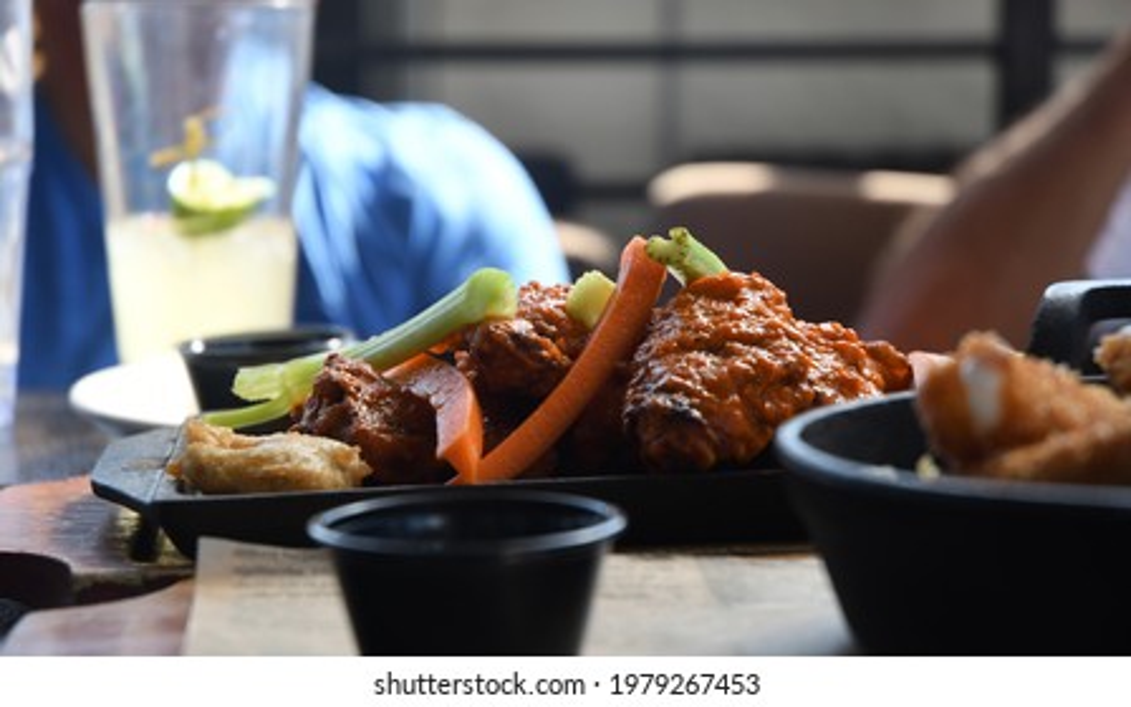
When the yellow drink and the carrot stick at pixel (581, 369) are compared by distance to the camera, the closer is the carrot stick.
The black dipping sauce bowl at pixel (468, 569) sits 0.733 m from the camera.
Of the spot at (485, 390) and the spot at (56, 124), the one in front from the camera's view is the spot at (485, 390).
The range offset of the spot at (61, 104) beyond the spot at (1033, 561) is 1.319 m.
